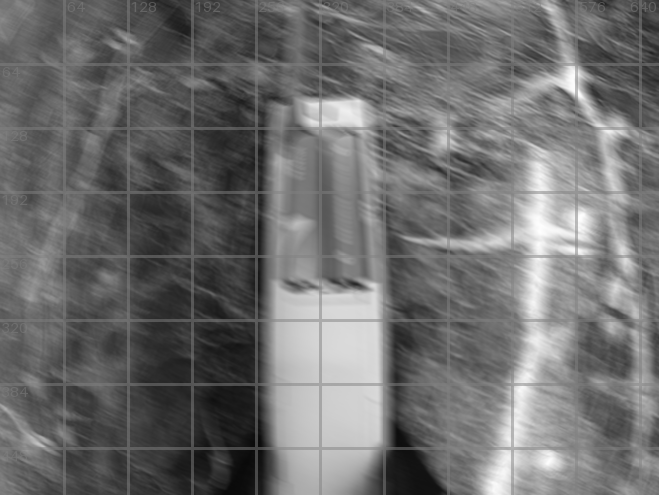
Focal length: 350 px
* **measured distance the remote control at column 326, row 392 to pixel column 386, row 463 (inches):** 1.0
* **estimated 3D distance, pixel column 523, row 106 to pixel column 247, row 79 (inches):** 4.4
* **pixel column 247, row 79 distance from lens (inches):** 5.3
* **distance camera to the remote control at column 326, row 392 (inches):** 3.1
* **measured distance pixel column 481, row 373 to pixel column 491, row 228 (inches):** 1.9
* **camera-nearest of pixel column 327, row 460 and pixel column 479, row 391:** pixel column 327, row 460
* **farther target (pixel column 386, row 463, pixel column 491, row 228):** pixel column 491, row 228
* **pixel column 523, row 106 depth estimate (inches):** 4.4
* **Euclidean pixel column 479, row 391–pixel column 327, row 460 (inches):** 2.3
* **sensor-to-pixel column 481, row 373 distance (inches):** 4.1
